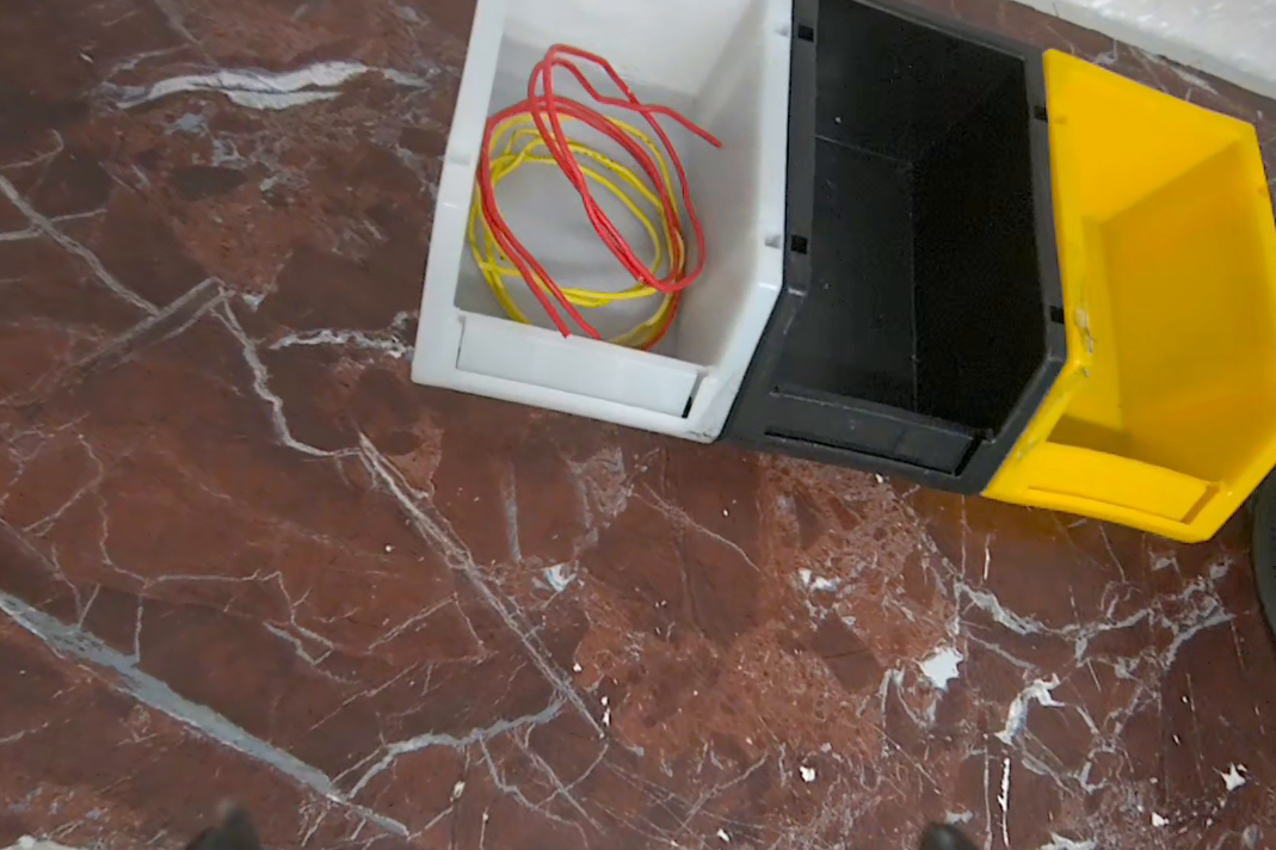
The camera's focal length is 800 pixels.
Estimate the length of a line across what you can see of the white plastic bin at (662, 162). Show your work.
Physical size ≈ 12.1 cm
Edge pixels: (453, 120), (784, 188)
Apparent size = sqrt((784 - 453)^2 + (188 - 120)^2) = 338 px
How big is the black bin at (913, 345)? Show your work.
Physical size ≈ 18.4 cm
Edge pixels: (881, 472), (953, 22)
Apparent size = sqrt((953 - 881)^2 + (472 - 22)^2) = 456 px
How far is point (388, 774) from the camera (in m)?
0.28
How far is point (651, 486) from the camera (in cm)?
33.6
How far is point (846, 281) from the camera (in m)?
0.39
